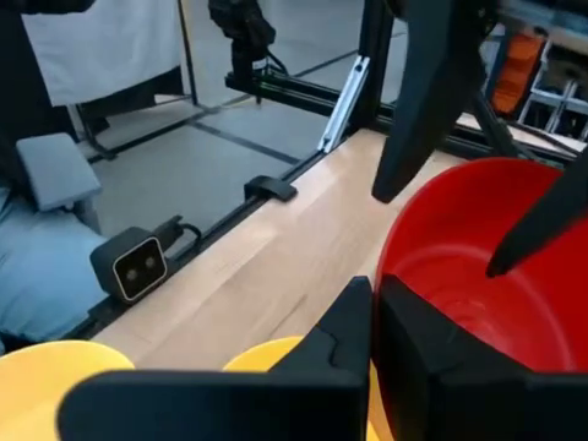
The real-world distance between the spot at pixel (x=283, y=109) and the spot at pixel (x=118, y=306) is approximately 279 cm.
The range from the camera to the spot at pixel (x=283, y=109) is 297 cm.
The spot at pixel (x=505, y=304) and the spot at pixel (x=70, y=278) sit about 60 cm from each other.
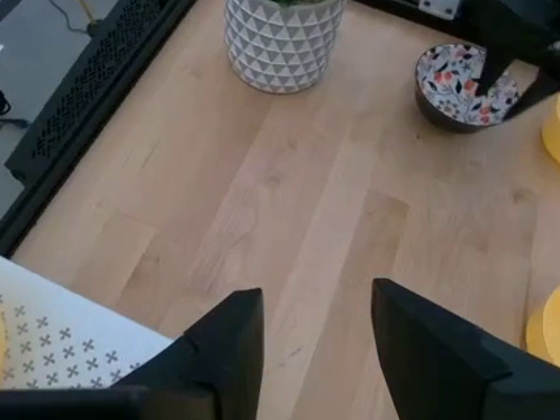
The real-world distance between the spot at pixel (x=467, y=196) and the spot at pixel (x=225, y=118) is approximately 29 cm.
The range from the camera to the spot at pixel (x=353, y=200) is 46 cm.
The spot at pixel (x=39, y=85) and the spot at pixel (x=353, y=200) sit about 151 cm from each other.
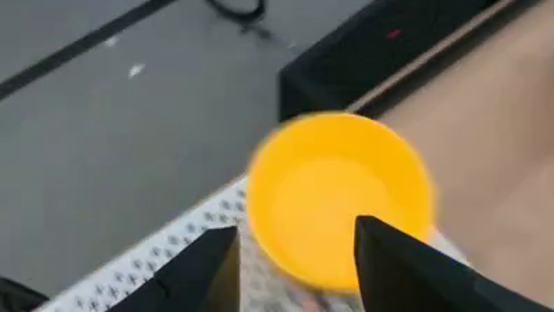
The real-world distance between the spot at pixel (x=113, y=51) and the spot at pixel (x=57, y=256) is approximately 78 cm.
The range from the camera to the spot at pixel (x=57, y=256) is 129 cm.
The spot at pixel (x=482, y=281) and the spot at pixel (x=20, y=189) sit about 157 cm from each other.
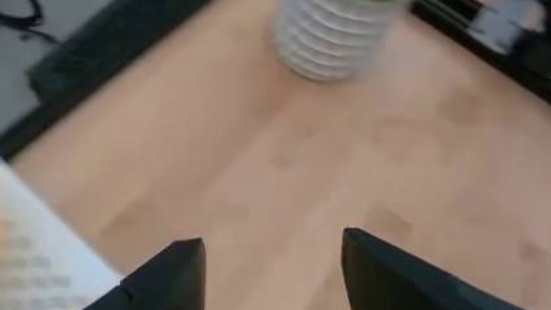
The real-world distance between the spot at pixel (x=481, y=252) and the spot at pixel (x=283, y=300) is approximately 23 cm.
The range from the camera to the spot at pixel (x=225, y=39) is 51 cm.
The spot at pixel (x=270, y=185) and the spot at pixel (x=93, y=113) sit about 20 cm from each other.
